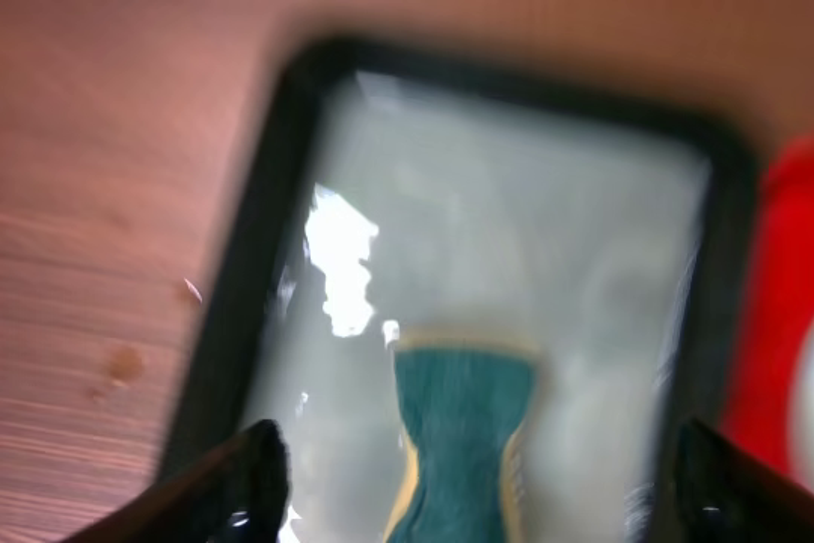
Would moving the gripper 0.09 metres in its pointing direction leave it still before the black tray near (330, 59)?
yep
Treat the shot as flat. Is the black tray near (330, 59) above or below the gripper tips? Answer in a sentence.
The black tray near (330, 59) appears above the gripper tips in the shot.
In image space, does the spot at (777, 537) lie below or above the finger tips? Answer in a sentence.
The spot at (777, 537) appears below the finger tips in the image.
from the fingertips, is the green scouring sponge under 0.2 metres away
yep
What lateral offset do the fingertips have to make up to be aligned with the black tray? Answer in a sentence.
The left/right displacement of the black tray relative to the tool tip is 0.062 metres to the left.
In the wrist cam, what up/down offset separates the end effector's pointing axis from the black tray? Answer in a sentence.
To bring the jaws onto the black tray vertically in the wrist view, the gripper should travel 0.063 metres up.
